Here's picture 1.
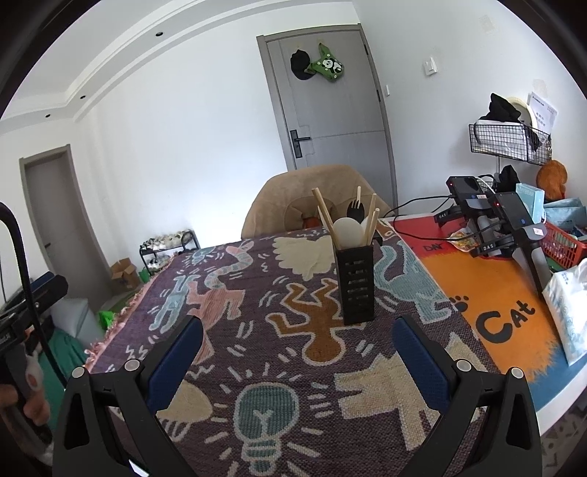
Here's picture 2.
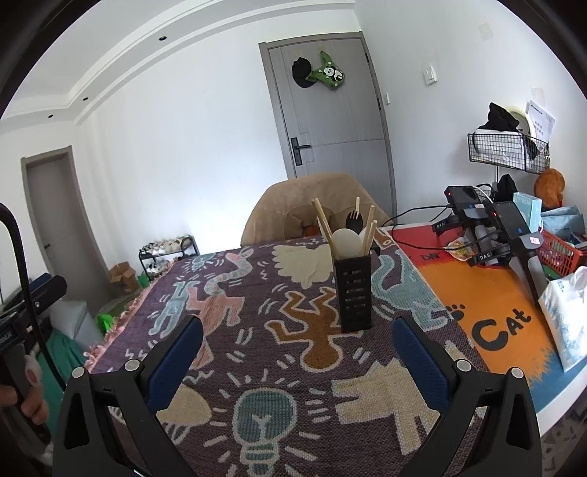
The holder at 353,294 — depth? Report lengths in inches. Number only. 11.5
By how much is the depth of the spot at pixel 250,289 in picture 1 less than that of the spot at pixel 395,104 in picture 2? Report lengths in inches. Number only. 30.8
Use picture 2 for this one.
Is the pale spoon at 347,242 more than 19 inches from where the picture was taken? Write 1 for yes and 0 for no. 0
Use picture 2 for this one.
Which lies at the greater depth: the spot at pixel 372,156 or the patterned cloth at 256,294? spot at pixel 372,156
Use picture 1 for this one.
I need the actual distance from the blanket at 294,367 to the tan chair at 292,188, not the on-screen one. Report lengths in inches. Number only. 28.0
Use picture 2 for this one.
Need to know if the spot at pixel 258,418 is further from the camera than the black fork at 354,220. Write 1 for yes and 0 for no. 0
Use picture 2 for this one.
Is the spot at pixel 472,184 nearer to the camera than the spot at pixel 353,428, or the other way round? spot at pixel 353,428
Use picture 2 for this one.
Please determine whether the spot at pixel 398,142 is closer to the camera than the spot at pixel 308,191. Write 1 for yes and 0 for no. 0
